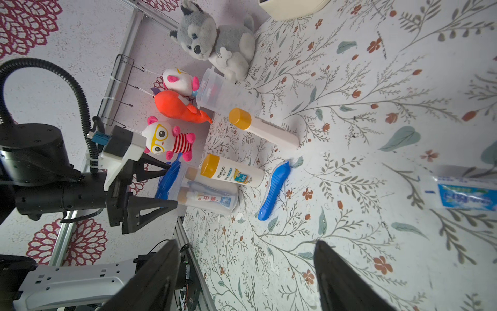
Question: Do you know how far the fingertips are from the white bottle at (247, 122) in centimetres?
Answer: 16.8 cm

